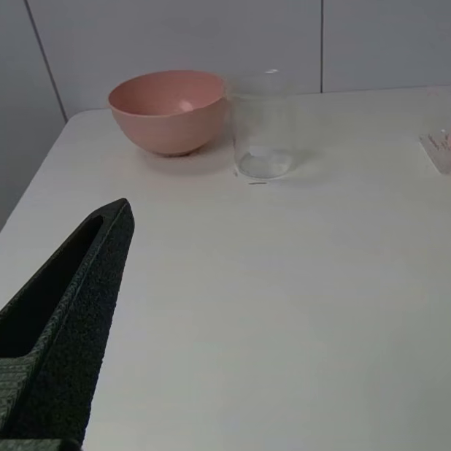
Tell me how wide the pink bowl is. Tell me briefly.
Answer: The pink bowl measures 130 millimetres across.
